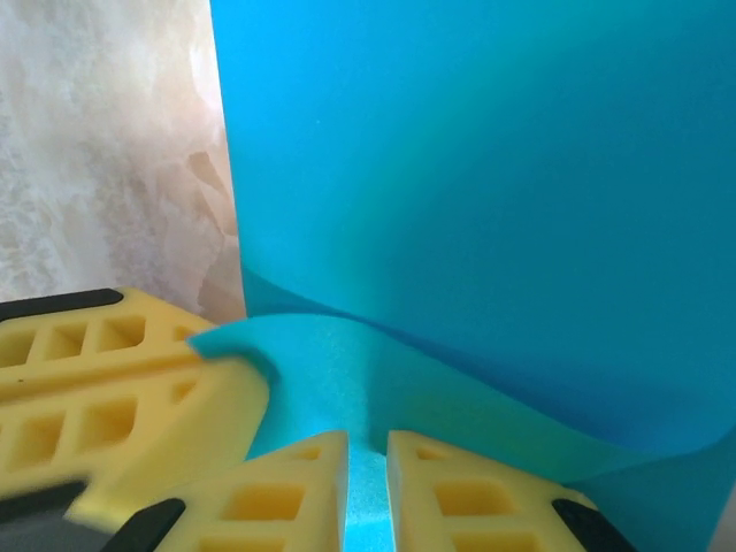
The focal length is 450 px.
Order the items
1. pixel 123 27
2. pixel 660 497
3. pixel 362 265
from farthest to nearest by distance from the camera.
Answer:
pixel 123 27 → pixel 362 265 → pixel 660 497

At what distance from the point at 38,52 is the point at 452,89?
156 millimetres

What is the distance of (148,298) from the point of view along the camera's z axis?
0.11 metres

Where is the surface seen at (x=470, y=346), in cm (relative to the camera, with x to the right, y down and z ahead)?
(1.7, 1.1, 7.3)

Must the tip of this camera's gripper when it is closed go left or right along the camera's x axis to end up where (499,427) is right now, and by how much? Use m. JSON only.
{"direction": "right", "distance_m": 0.020}

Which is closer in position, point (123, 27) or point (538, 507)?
point (538, 507)

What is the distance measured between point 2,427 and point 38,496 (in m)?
0.02

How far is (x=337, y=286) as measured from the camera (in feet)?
0.29

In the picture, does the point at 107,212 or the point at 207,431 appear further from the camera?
the point at 107,212

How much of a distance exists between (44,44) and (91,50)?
0.110 feet

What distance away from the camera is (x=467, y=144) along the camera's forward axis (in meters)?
0.06

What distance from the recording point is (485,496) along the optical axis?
7.0cm

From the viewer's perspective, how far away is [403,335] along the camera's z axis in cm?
8.1

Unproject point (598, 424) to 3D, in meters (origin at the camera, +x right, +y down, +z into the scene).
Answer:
(0.032, 0.020, 0.062)

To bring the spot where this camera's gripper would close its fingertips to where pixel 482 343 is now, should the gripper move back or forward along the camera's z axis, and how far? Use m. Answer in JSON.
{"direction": "back", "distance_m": 0.022}

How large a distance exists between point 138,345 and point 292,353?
1.45 inches

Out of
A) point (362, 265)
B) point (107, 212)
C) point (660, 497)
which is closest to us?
point (660, 497)

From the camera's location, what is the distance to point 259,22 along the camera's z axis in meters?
0.08

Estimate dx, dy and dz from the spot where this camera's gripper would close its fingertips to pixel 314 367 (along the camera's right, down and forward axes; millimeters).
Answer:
(-12, -17, 1)

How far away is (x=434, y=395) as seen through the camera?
0.08m

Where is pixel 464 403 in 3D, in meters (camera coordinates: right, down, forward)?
(0.016, 0.020, 0.075)

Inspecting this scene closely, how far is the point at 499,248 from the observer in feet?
0.21

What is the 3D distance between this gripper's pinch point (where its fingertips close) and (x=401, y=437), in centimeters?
1.2

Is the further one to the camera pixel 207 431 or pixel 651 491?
pixel 207 431

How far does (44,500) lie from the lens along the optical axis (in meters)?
0.07

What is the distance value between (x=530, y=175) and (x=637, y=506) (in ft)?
0.16

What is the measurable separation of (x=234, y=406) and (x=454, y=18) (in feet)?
0.26
